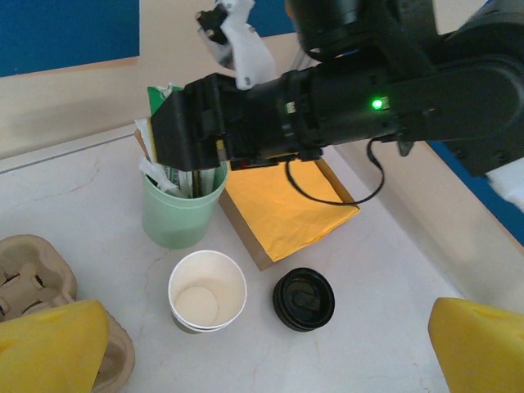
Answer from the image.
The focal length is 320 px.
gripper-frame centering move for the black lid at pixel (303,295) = Right 0.058 m, then down 0.277 m.
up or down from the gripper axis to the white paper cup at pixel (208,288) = Down.
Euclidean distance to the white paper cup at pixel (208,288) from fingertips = 0.384 m.
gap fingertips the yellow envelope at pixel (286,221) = 0.446 m.
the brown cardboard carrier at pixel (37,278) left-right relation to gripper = Left.
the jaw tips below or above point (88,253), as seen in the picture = Below.
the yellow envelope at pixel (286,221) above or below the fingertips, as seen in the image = Above.
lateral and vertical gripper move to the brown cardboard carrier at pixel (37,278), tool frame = Left 0.276 m, then down 0.185 m.
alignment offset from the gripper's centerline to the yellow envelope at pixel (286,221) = Right 0.036 m, then down 0.199 m.
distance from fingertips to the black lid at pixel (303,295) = 0.418 m.
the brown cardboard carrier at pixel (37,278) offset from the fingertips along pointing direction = 0.233 m.
